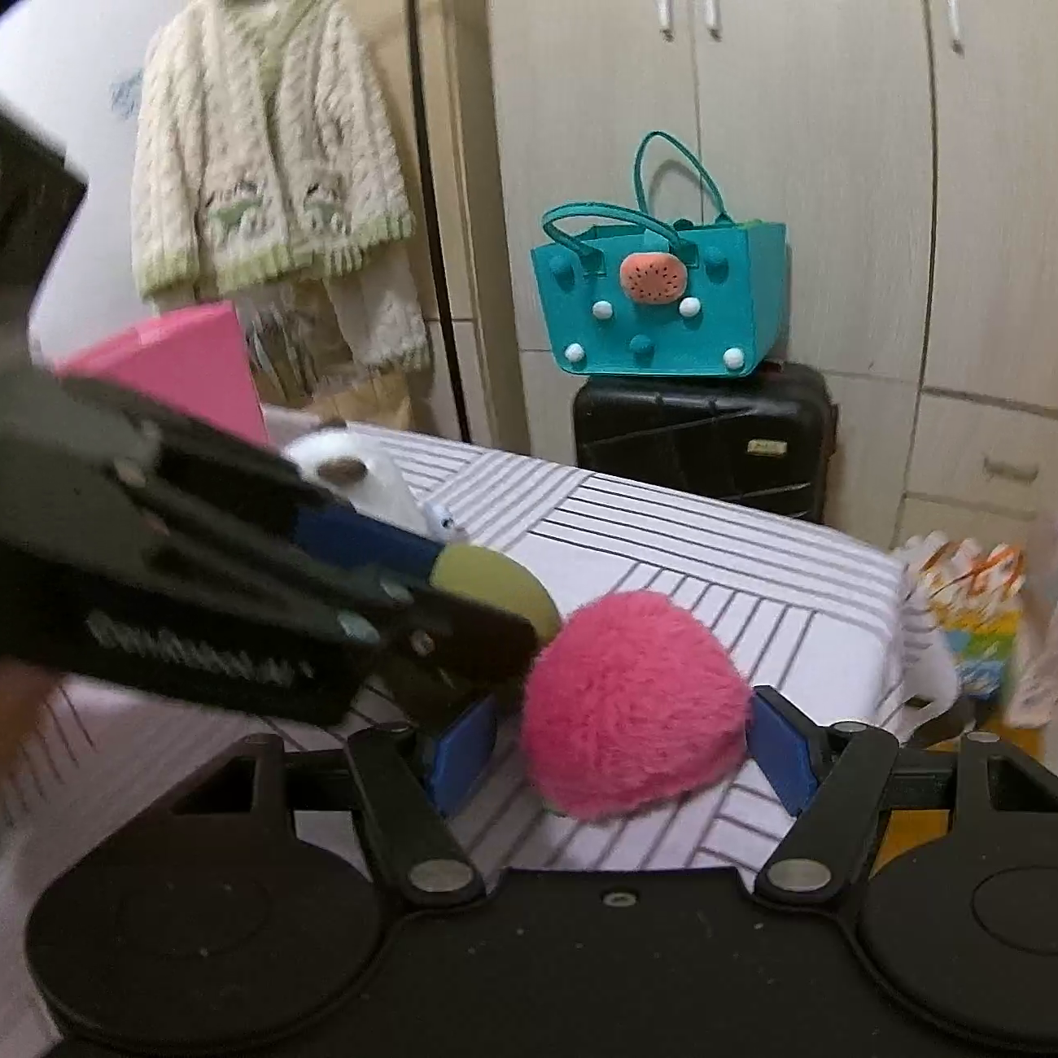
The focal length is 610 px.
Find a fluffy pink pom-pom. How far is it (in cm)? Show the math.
Location: (638, 703)
Edge pixels: (522, 735), (733, 665)
Span in pixels = √((733 - 522)² + (735 - 665)²) = 222 px
Actual span ≈ 5.3 cm
Distance from the camera = focal length · actual span / span in pixels = 610 · 5.3 / 222 = 14.6 cm
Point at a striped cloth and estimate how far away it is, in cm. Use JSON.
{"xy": [824, 618], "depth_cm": 20.0}
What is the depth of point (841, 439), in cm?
90.3
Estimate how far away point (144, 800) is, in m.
0.14
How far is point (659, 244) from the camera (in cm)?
65.9
